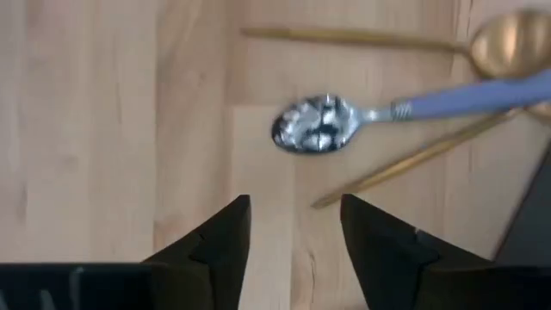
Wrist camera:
Looking through the camera, point [16, 210] is about 19.2 centimeters away.
Looking through the camera, point [331, 223] is about 17.8 centimeters away.
Looking through the camera, point [94, 153] is about 18.7 centimeters away.
Looking through the camera, point [165, 252] is about 6.1 centimeters away.
